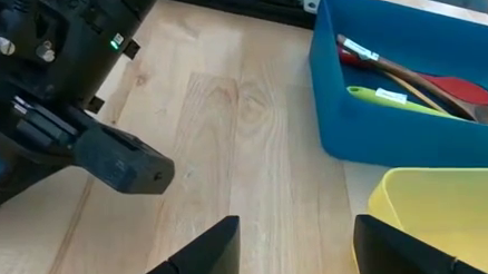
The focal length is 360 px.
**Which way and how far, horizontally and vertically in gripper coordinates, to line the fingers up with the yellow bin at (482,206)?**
The gripper should go 15.7 cm to the right and 6.6 cm down.

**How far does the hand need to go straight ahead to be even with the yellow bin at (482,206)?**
The yellow bin at (482,206): 14.8 cm.

